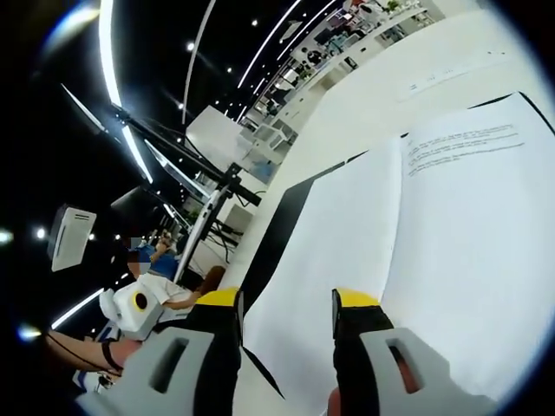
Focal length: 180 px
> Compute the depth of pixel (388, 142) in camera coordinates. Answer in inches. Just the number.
7.7
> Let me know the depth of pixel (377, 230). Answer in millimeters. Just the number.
150
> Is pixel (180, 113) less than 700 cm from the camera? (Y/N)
Y.
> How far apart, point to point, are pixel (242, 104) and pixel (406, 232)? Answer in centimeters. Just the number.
580.6
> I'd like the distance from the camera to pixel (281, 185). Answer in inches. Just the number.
19.3
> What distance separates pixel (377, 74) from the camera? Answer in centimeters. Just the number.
38.2
